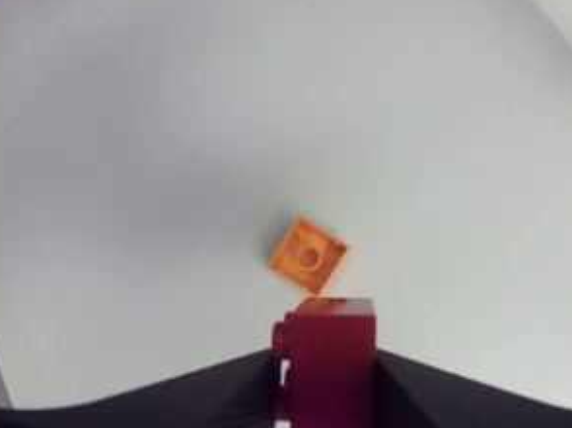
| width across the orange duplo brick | 3.0 centimeters |
